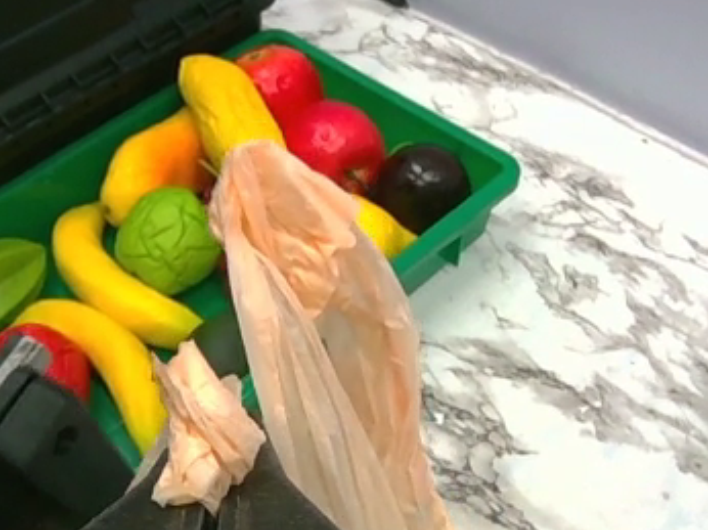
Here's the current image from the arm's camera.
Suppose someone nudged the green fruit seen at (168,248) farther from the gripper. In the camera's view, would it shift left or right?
Left
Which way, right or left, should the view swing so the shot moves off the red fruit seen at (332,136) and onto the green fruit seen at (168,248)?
Left
